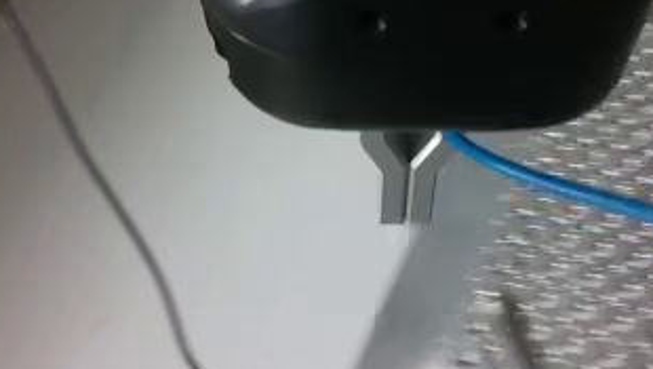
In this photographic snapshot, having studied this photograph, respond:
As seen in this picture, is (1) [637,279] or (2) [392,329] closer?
(1) [637,279]

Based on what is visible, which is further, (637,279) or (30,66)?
(30,66)

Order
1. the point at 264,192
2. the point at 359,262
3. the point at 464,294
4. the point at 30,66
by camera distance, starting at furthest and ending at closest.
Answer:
the point at 30,66 > the point at 264,192 > the point at 359,262 > the point at 464,294

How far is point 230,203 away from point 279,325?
114 mm

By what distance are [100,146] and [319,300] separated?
285 millimetres

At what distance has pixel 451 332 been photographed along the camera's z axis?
1.215 feet

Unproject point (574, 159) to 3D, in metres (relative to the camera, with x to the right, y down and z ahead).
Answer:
(0.157, -0.016, 0.400)

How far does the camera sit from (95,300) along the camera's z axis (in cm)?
49.1

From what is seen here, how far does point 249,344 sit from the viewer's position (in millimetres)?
419

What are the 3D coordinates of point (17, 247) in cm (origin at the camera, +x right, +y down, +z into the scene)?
(-26.0, 5.3, 55.7)

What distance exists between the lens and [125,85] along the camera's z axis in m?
0.622

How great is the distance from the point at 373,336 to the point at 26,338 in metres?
0.279

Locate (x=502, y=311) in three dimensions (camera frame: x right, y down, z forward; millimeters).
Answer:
(101, 73, 366)

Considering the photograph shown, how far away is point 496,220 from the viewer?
397 millimetres

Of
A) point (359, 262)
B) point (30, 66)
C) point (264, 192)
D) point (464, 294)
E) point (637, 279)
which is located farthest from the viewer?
point (30, 66)

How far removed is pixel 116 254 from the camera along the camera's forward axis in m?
0.509

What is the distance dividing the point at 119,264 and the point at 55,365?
0.083 meters

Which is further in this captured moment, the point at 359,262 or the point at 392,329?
the point at 359,262

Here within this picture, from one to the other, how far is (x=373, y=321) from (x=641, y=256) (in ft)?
0.521

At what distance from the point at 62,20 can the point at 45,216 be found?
10.75 inches

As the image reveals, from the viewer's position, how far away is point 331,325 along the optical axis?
0.403 meters

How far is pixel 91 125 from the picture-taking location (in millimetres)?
609

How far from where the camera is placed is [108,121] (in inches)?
23.72
